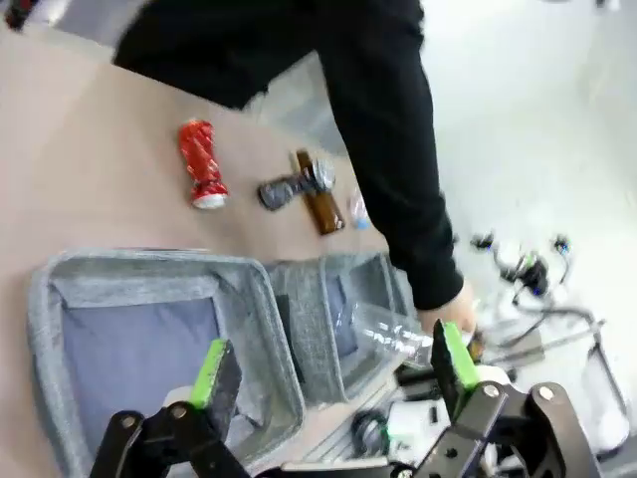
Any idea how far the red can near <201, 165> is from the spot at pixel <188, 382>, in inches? ~11.0 in.
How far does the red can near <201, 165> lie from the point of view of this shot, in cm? ~46.6 cm.
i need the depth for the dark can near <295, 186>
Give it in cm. ~58.9 cm.
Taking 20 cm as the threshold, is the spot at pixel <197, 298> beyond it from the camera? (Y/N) Y.
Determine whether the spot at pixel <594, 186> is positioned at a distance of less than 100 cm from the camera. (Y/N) N.
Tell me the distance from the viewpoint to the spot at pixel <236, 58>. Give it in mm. ~528 mm.
